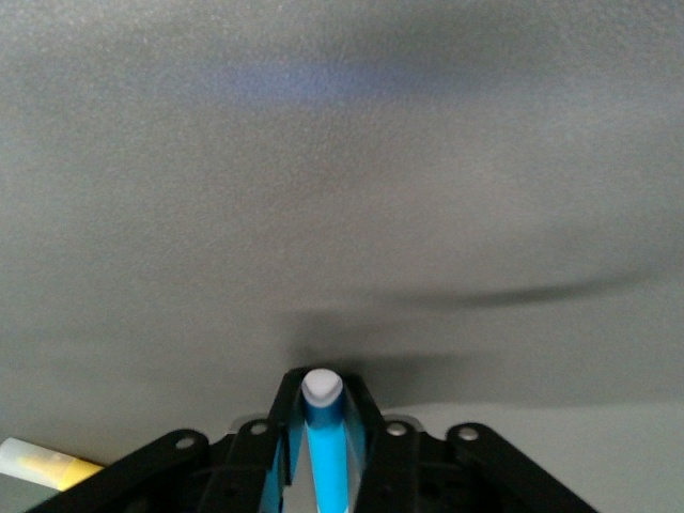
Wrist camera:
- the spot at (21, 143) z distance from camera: 0.11 m
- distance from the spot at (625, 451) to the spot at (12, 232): 0.22 m
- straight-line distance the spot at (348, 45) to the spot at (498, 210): 0.05 m
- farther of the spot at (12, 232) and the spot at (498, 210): the spot at (12, 232)
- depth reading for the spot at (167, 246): 0.12 m
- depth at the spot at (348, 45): 0.09 m
